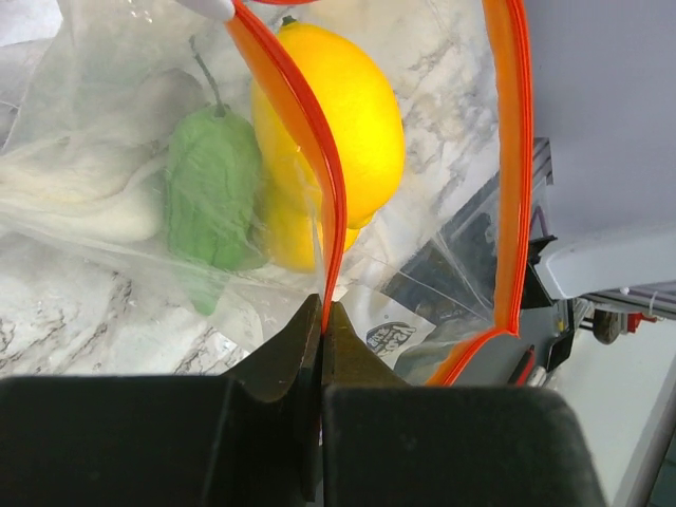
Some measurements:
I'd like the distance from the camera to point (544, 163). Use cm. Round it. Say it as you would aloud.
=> Seventy-two centimetres
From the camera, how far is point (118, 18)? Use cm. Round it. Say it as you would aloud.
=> Twenty-six centimetres
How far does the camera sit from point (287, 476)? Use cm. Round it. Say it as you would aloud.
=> Seven centimetres
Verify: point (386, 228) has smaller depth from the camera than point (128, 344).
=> No
